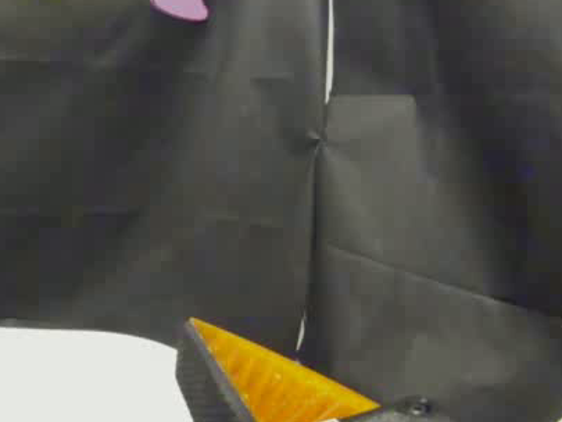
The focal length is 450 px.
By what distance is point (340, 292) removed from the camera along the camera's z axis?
1114 millimetres

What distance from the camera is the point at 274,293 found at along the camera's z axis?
4.073ft

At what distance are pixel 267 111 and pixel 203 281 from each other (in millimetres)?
549

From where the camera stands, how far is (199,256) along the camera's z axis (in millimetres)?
1220

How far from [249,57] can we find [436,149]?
1.780ft

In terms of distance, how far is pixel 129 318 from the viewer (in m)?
1.21

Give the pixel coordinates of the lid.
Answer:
(61, 407)

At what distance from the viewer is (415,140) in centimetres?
90.1

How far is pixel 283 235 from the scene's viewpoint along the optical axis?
1203 millimetres

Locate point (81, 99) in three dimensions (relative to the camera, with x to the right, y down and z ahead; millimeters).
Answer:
(-463, -305, 947)

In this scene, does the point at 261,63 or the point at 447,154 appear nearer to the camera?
the point at 447,154

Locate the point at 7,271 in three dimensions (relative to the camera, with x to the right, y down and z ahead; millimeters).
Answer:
(-692, 202, 1002)

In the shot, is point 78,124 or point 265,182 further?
point 265,182

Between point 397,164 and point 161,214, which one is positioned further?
point 161,214

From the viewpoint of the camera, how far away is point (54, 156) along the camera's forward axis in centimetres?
96.4

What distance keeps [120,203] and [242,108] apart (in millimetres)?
419

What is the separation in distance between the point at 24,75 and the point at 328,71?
0.75 meters

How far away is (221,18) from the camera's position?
40.59 inches
